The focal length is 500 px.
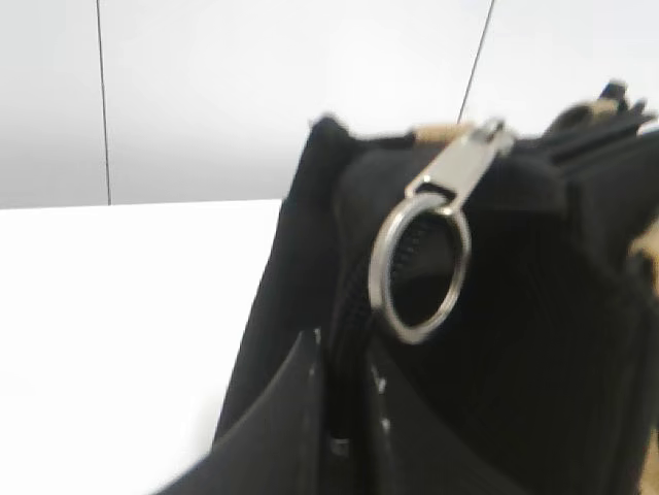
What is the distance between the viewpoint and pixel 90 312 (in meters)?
0.359

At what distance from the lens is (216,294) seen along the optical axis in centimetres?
40.4

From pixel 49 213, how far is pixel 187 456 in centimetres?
28.9

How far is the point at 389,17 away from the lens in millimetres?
532

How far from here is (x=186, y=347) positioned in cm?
34.8

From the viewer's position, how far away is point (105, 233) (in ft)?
1.482

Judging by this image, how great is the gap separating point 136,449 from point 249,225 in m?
0.266

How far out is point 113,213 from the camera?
0.480 metres

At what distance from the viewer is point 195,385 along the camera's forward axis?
1.047 ft

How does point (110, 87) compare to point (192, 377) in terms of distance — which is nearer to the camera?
point (192, 377)

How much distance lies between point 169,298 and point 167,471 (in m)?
0.150

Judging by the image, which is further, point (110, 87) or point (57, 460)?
point (110, 87)

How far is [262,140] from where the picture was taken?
56.0cm

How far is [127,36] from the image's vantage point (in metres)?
0.472

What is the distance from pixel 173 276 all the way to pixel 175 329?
66mm

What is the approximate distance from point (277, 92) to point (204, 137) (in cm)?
9.1

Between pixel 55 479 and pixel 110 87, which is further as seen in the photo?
pixel 110 87

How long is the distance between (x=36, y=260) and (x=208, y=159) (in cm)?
20.8

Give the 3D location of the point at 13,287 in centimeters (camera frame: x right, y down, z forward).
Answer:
(-22.7, 3.9, 36.3)

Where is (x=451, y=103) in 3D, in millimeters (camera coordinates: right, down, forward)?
(141, -153, 603)

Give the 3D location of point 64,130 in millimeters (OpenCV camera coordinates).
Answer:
(-260, -99, 494)
